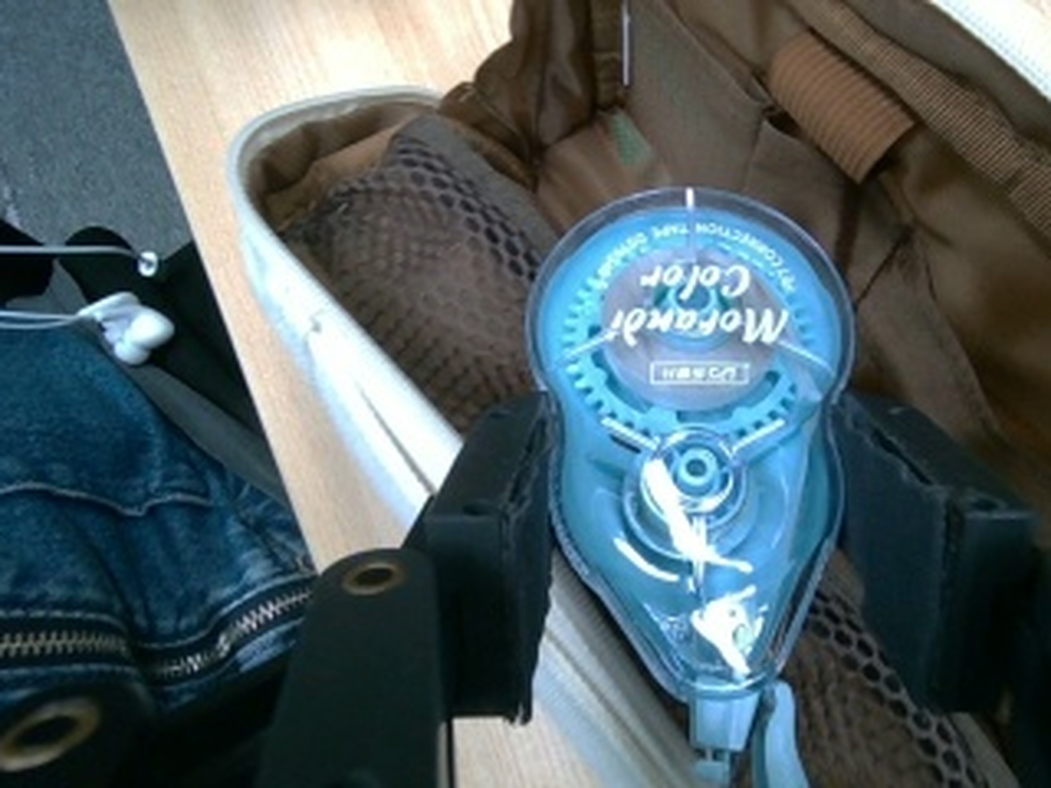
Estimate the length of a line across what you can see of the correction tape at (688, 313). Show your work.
Physical size ≈ 6.9 cm
Opposite edges: (689, 192), (689, 700)
Apparent size = 700 − 192 = 508 px
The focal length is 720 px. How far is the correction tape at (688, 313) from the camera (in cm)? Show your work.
Distance from the camera = focal length × physical size / apparent size = 720 × 6.9 / 508 = 9.8 cm
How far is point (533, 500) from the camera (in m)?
0.079
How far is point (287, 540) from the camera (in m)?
0.238
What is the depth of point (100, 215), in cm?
91.8
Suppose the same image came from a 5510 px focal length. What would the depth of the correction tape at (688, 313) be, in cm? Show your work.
Distance from the camera = focal length × physical size / apparent size = 5510 × 6.9 / 508 = 74.8 cm
